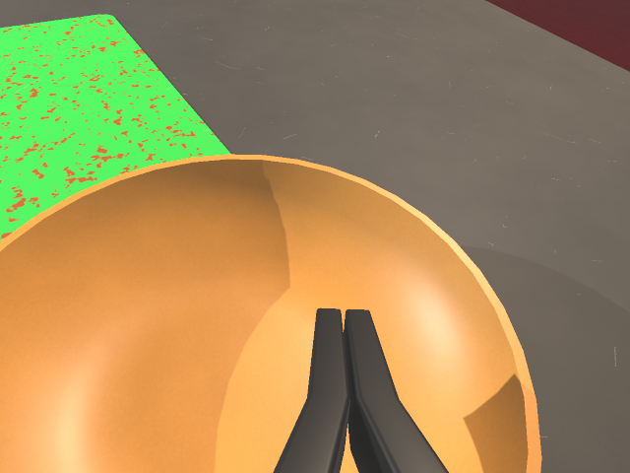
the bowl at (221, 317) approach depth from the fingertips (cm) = 4.0
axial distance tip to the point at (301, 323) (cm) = 4.0
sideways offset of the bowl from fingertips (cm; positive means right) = -3.9
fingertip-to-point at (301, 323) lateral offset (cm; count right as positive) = -1.1
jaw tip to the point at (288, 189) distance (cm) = 7.5
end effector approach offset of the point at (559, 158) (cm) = 15.5
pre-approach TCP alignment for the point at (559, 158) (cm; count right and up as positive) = (13.8, 0.2)
